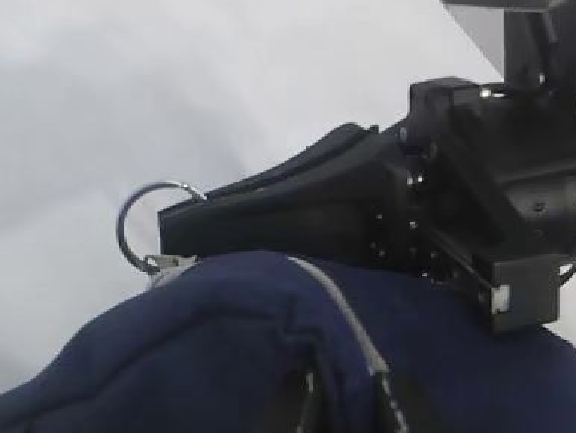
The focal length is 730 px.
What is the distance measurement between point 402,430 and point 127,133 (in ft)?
1.263

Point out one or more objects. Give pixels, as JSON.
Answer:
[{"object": "bag", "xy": [126, 418]}]

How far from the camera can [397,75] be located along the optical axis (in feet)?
2.279

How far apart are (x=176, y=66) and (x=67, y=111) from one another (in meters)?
0.104

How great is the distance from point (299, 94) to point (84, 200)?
23.1 centimetres

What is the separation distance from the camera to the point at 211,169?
475mm

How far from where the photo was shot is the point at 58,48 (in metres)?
0.464

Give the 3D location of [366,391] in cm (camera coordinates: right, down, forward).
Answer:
(1.1, 2.5, 10.4)

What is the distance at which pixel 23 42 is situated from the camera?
1.477ft

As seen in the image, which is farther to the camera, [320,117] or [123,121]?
[320,117]

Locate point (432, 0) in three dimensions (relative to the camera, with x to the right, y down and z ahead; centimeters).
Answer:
(16.8, -25.1, 85.3)

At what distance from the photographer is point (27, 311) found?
35.0 cm

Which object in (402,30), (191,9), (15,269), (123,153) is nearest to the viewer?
(15,269)

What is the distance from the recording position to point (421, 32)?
30.82 inches

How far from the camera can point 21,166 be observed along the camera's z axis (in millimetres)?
397

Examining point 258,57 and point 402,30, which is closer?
point 258,57

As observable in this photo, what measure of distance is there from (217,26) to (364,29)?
0.190 meters

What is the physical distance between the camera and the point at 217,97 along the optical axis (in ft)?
1.715
